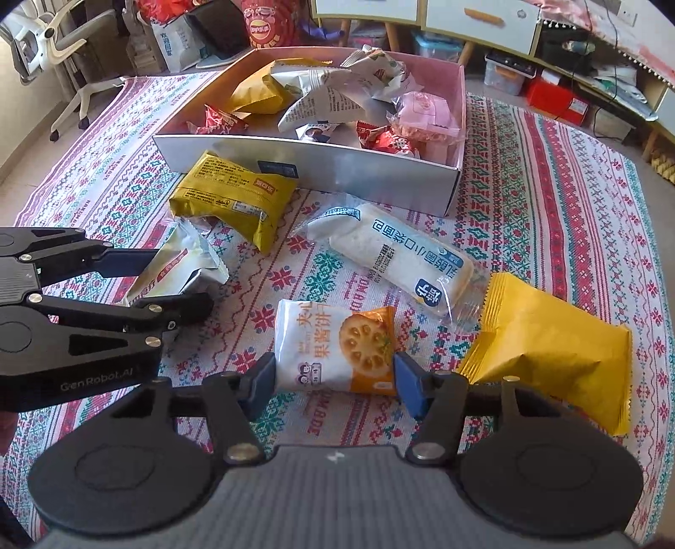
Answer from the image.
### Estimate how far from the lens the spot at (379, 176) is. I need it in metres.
0.199 metres

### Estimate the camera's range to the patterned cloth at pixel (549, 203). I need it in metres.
0.219 metres

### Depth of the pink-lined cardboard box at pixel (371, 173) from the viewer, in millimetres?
198 millimetres

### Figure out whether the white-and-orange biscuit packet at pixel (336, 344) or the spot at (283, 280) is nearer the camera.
the white-and-orange biscuit packet at pixel (336, 344)

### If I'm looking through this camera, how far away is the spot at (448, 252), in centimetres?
17.3 centimetres

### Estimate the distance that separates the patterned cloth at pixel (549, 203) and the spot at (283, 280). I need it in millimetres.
229 millimetres

